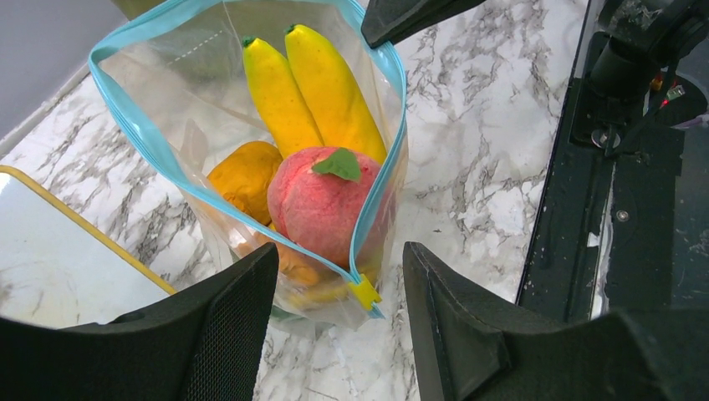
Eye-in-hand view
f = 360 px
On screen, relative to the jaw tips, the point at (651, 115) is higher.
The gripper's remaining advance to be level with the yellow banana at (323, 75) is 11.5 cm.
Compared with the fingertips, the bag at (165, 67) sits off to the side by 9.8 cm left.
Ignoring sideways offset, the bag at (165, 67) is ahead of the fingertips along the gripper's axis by 10.5 cm.
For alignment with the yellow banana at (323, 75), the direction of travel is left.
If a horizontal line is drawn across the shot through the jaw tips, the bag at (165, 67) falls above it.
